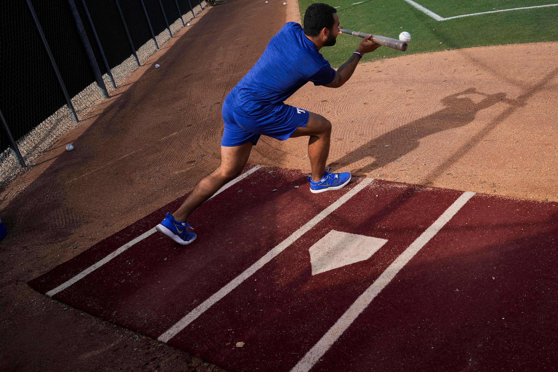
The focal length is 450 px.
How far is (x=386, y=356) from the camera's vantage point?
3.04m

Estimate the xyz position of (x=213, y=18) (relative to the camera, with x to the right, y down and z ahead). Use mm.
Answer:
(-2972, -7613, 20297)

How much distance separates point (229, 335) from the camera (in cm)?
355

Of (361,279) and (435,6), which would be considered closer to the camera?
(361,279)

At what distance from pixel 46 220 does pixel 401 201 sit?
15.2 feet

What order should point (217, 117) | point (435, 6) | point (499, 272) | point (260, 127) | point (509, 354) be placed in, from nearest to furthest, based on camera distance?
point (509, 354), point (499, 272), point (260, 127), point (217, 117), point (435, 6)

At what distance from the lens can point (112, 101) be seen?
11.0 m

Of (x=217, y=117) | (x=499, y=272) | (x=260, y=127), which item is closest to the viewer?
(x=499, y=272)

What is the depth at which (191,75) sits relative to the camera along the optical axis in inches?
457

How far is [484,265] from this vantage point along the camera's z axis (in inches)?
141

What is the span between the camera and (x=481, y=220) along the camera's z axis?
4.12m

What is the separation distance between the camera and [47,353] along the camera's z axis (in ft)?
12.5

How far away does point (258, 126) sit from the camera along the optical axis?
4.40 m

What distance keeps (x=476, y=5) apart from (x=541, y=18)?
8.11 ft

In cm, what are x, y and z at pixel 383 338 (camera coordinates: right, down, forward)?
(74, 109, 318)

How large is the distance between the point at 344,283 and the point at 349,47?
8205mm

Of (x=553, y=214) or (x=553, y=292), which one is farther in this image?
(x=553, y=214)

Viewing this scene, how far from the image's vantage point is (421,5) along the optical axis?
13219mm

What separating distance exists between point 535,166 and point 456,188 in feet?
2.86

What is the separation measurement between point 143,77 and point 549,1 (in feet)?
34.4

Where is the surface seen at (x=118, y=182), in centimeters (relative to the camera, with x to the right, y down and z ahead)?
(-242, -6, 673)

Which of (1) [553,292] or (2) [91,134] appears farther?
(2) [91,134]

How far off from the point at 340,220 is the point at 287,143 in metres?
2.43
